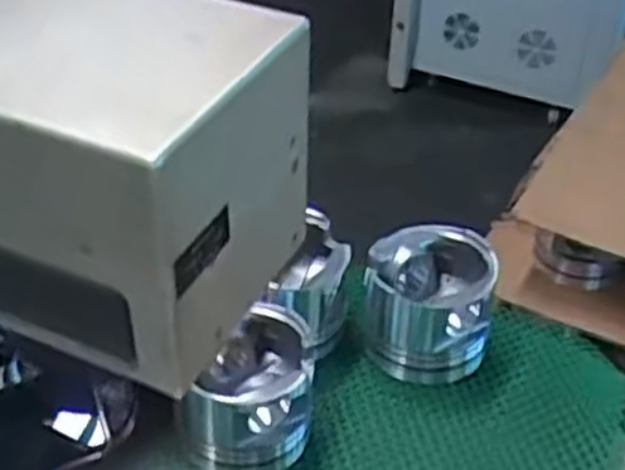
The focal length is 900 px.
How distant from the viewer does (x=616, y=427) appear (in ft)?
2.517

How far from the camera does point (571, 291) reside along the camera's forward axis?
1151 mm

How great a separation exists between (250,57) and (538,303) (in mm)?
991

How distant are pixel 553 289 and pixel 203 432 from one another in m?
0.633

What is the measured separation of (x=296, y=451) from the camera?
2.423 ft

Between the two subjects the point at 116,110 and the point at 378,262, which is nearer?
the point at 116,110

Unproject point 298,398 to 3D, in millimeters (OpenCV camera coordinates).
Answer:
(-11, 128, 696)

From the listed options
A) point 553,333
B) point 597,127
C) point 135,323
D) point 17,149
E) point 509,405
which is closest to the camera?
point 17,149

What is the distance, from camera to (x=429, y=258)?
81.4 cm

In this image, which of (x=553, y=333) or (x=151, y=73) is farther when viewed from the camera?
(x=553, y=333)

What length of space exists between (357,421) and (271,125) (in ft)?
1.585

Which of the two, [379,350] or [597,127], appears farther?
[597,127]

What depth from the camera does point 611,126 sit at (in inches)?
52.88

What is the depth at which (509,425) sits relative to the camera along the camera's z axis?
0.762 meters

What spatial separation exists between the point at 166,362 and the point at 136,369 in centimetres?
1.3

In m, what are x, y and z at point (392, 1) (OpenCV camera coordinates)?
(0.247, -0.721, 2.844)

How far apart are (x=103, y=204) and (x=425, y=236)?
58.9 cm

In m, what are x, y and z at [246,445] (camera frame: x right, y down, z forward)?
(-0.051, 0.163, 0.690)

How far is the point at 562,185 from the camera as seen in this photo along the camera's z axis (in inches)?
54.26

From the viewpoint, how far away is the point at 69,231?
0.270m

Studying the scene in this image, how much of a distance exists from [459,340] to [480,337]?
1.41 inches

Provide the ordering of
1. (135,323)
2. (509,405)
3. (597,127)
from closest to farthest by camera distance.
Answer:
(135,323), (509,405), (597,127)

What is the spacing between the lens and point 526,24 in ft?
9.216
